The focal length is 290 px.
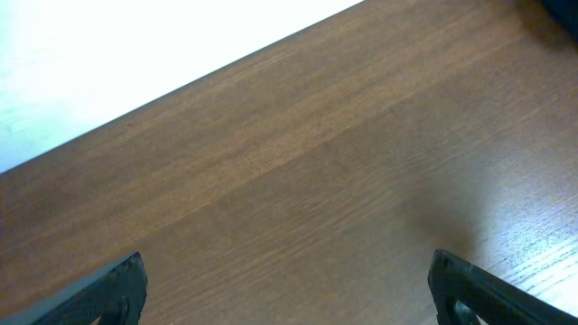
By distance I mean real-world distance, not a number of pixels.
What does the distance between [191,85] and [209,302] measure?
0.262 meters

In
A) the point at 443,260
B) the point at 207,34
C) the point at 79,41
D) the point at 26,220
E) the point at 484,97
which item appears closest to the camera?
the point at 443,260

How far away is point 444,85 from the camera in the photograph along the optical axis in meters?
0.381

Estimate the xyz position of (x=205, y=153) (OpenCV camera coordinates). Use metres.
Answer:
(-0.103, -0.012, 0.357)

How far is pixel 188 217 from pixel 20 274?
0.194 m

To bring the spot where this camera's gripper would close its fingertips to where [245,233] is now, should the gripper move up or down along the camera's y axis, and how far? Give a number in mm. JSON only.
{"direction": "down", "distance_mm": 48}

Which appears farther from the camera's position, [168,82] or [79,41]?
[168,82]

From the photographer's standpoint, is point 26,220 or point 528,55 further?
point 528,55

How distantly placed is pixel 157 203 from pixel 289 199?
0.509 ft

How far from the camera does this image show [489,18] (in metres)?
0.402

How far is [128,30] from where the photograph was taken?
257 mm

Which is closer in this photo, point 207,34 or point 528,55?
point 207,34

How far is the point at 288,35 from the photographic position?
0.390m

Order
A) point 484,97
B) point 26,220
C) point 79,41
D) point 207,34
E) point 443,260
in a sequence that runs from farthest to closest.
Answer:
point 484,97 > point 26,220 > point 207,34 > point 79,41 > point 443,260

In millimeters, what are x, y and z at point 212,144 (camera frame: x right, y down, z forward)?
(-95, -22, 359)

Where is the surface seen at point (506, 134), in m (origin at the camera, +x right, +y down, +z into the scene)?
(0.275, -0.037, 0.370)

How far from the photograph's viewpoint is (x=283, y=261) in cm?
33.4

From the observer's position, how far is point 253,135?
36.2 centimetres

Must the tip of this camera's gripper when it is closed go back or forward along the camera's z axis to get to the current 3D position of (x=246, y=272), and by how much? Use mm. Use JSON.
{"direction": "forward", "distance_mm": 236}

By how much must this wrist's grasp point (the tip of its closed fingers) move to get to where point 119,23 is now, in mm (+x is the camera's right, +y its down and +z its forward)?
(-144, -153, 151)

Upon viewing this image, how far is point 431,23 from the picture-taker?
0.399m

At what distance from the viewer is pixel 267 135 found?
36.3 centimetres

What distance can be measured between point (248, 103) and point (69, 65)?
183mm

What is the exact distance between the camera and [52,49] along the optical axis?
0.238 metres

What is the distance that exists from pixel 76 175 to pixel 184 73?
178 millimetres

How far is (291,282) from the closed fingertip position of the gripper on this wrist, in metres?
0.255

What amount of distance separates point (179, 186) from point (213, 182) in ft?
0.134
